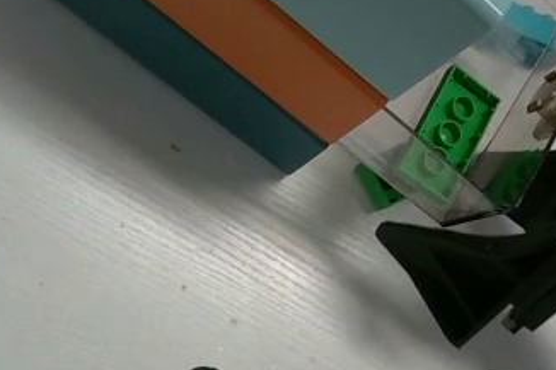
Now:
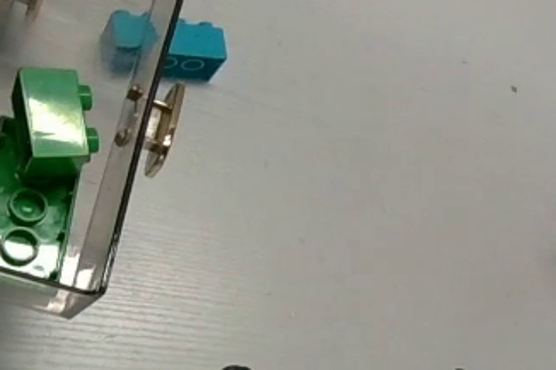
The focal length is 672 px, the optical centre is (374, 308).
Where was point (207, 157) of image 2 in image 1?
hidden
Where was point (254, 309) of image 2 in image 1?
hidden
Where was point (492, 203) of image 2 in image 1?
out of view
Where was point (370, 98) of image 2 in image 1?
out of view
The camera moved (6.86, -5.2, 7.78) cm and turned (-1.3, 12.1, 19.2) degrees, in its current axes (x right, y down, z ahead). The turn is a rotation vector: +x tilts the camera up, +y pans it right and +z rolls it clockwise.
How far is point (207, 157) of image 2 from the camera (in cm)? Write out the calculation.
Match in image 1: hidden, so can't triangulate
Depth by eye ≈ 40.8 cm
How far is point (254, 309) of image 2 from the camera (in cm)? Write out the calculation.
Match in image 1: hidden, so can't triangulate
Depth by eye ≈ 40.9 cm
